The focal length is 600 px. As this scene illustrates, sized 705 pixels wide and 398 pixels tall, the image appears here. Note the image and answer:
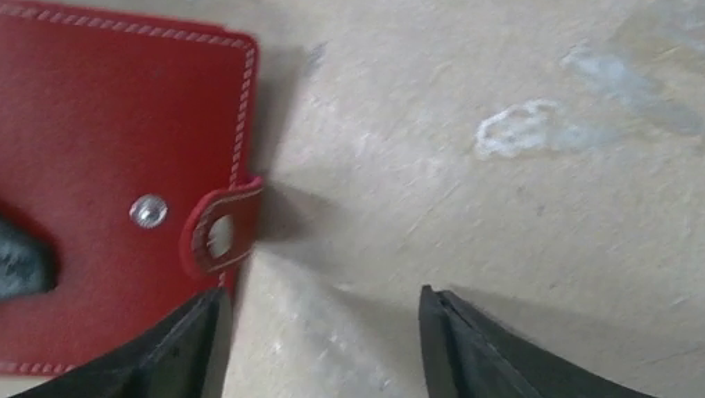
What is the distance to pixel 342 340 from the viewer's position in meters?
0.170

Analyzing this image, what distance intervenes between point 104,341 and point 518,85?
0.131m

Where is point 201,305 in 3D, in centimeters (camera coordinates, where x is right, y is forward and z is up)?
(-3.3, 13.0, -2.3)

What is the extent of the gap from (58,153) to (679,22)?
0.502ft

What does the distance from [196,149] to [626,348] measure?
4.60 inches

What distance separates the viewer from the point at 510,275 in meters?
0.150

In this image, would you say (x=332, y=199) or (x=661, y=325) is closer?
(x=661, y=325)

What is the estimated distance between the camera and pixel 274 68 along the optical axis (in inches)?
6.95

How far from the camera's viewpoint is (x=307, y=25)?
0.562 feet

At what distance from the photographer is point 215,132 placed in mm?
162

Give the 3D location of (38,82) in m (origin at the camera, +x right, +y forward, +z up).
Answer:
(-0.080, 0.149, 0.030)

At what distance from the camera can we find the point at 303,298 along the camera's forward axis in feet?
0.573

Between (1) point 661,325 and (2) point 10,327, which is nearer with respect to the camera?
(1) point 661,325

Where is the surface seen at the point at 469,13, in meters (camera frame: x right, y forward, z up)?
(0.030, 0.152, 0.047)

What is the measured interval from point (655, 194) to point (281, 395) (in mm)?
115

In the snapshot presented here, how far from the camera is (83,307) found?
16.6 centimetres

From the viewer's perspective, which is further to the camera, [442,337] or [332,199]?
[332,199]

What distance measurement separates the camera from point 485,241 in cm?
15.3

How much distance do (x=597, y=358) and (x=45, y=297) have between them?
0.143 metres

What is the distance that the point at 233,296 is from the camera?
18.5 cm

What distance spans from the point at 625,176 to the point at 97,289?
0.455ft
